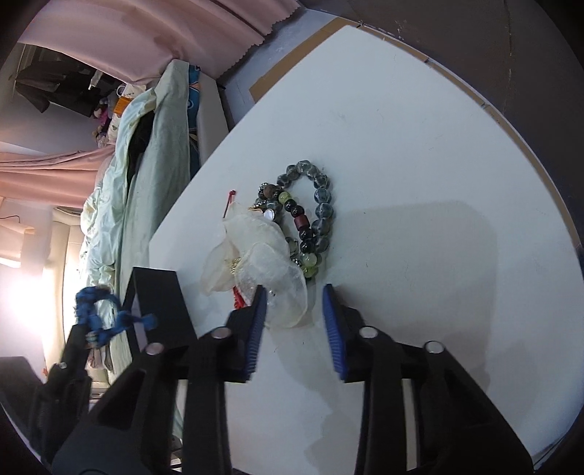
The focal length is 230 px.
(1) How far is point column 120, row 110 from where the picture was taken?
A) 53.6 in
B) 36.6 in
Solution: B
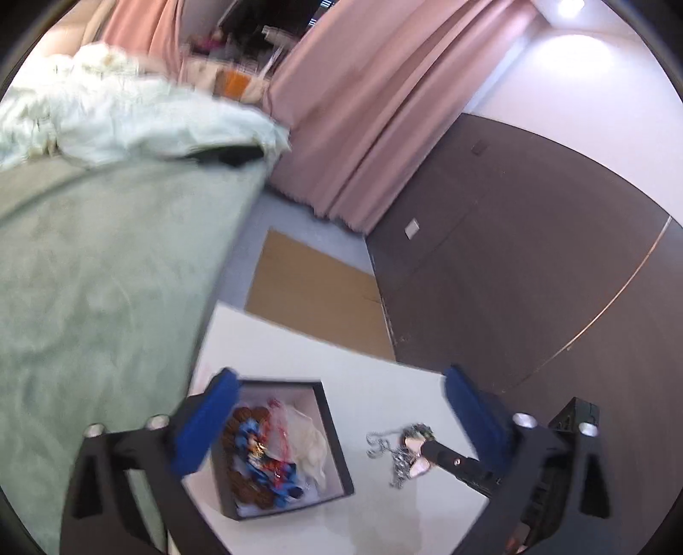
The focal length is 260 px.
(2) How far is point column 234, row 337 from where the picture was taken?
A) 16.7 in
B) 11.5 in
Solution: B
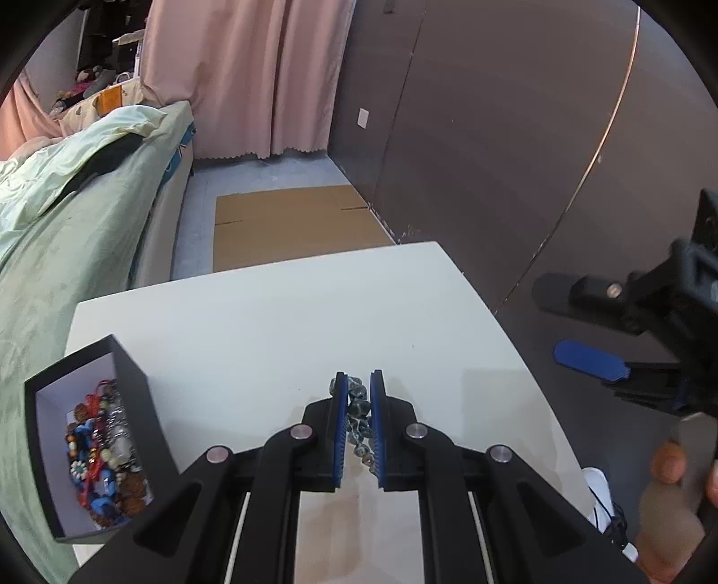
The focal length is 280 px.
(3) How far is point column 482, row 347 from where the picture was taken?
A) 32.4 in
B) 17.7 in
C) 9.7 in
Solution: C
